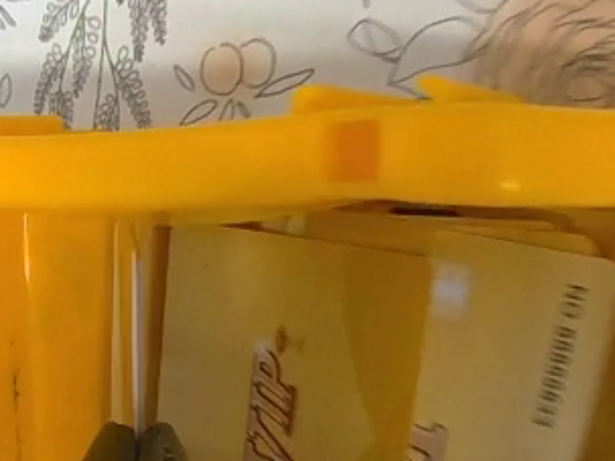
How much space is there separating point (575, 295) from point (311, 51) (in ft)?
0.235

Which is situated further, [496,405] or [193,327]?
[193,327]

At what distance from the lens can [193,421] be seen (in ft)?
0.581

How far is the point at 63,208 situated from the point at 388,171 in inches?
1.72

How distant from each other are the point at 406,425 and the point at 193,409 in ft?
0.149

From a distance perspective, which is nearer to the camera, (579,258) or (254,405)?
(579,258)

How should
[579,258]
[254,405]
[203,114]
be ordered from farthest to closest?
[203,114], [254,405], [579,258]

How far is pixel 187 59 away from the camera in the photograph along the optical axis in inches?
7.67

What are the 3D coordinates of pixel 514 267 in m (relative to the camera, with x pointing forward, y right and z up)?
(0.149, 0.032, -0.006)

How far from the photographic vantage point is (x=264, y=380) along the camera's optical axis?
0.553 ft

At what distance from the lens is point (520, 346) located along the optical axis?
0.491ft

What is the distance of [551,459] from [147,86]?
0.377ft

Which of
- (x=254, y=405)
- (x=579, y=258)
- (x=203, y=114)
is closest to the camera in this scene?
(x=579, y=258)

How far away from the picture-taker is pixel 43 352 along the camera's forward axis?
203 mm

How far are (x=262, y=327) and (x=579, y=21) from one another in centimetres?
7.6

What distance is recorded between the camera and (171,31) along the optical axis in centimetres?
19.6

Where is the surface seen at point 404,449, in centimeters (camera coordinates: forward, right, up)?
(15.7, 1.7, -3.9)

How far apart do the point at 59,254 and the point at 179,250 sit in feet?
0.127

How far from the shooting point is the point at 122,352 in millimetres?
198

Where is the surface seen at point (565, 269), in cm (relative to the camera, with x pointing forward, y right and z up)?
(14.8, 3.9, -0.7)

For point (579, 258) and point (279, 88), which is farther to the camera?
point (279, 88)

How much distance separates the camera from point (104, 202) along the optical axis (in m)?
0.112

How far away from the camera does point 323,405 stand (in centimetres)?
16.3
